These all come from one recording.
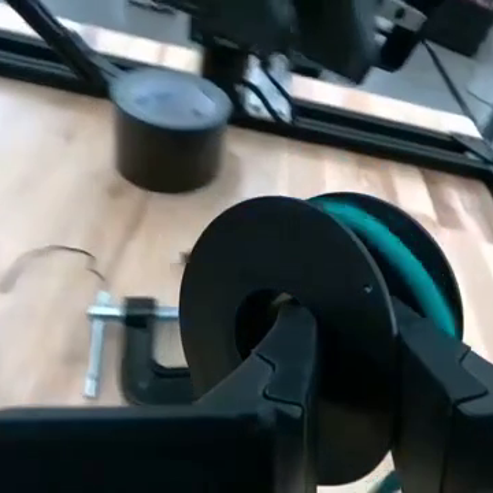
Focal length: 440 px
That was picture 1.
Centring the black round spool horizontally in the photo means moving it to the right.
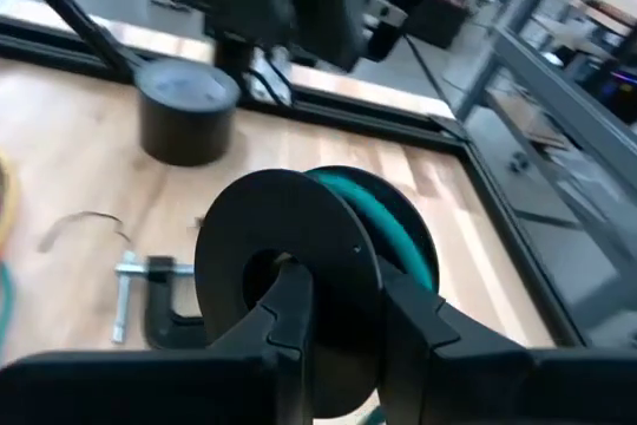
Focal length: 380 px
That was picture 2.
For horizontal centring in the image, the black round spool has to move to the right.
